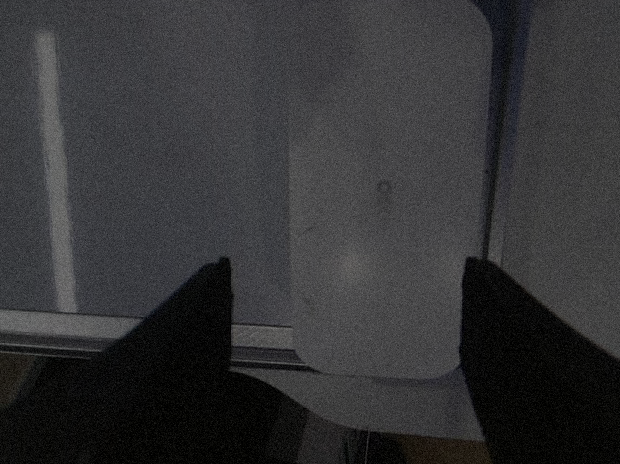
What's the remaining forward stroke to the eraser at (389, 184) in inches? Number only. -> 2.0
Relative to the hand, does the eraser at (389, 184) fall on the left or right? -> right
